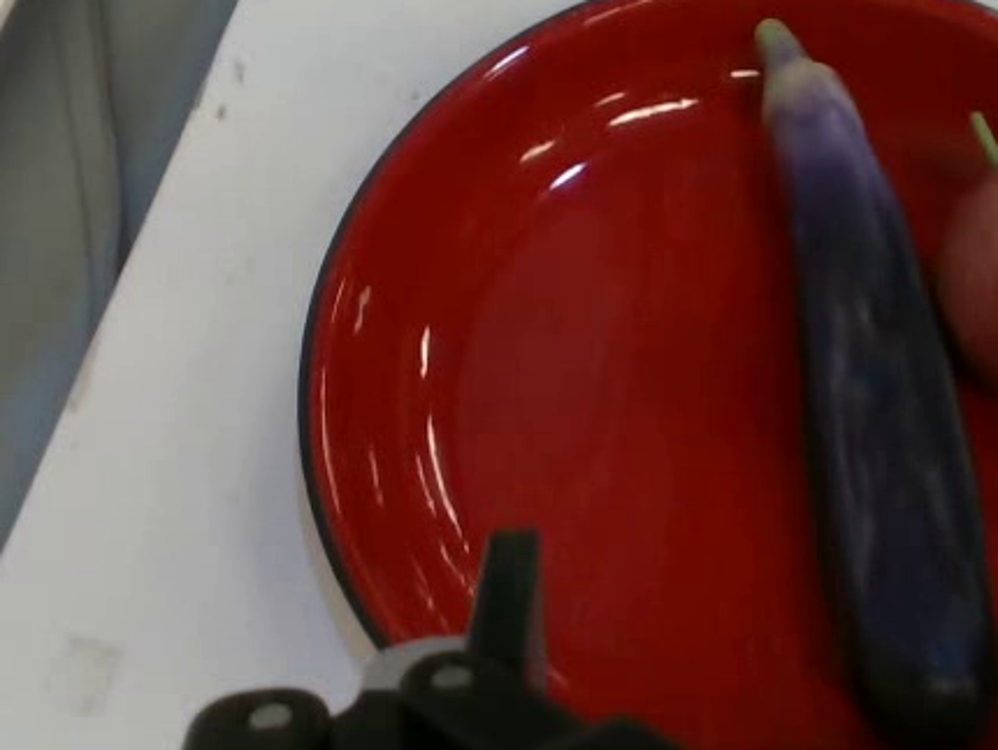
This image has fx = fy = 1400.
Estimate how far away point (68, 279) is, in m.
0.761
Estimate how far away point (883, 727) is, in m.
0.329
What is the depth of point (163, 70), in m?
0.799
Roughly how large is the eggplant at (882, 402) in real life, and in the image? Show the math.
True size ≈ 18.2 cm
Opposite edges: (841, 82), (928, 749)
Size in the image = sqrt((928 - 841)^2 + (749 - 82)^2) = 673 px
